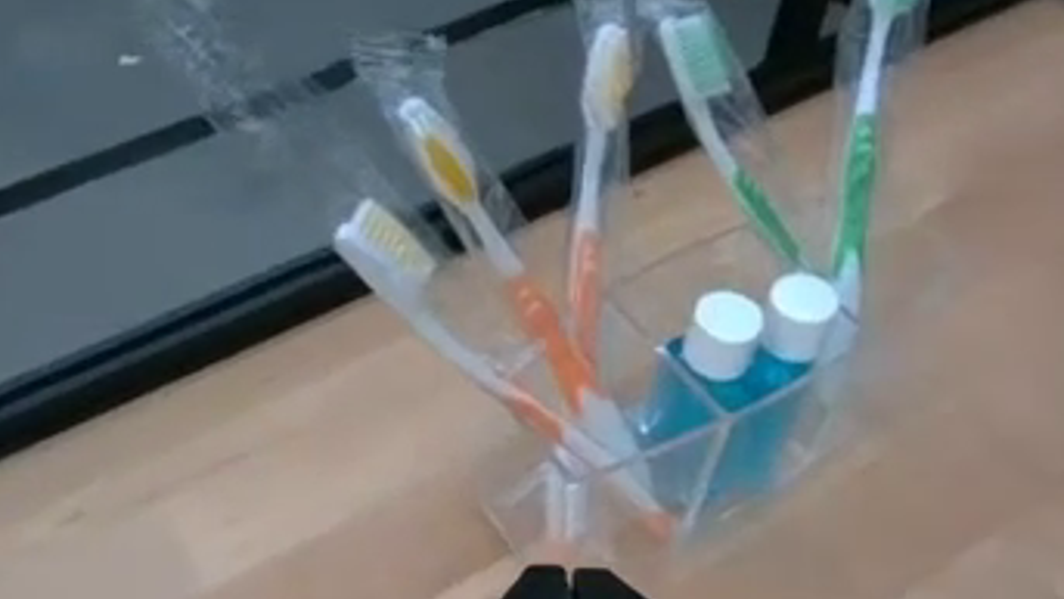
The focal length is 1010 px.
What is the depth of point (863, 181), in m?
0.360
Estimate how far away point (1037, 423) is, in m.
0.425
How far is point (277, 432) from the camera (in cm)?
41.1
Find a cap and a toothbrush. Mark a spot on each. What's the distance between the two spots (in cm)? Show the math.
Cap: at (718, 349), depth ≈ 32.6 cm
Toothbrush: at (690, 35), depth ≈ 30.8 cm
Gap in the image plane ≈ 9.6 cm
Depth gap = 32.6 - 30.8 = 1.8 cm
Straight-line distance = √(gap in the image plane² + depth gap²) = √(9.6² + 1.8²) = 9.8 cm
